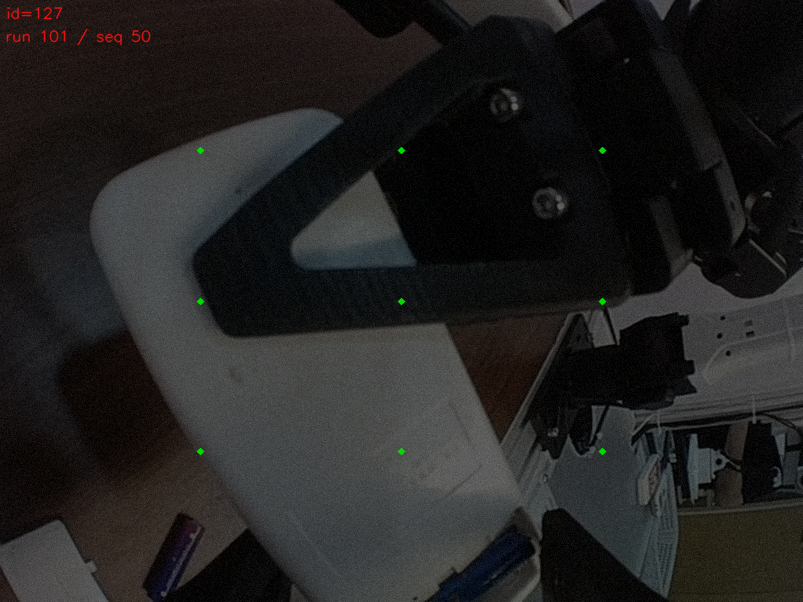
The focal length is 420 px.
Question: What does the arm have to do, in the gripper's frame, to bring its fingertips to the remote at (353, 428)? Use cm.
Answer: 1.1 cm to the left, 3.8 cm up, 0.6 cm back.

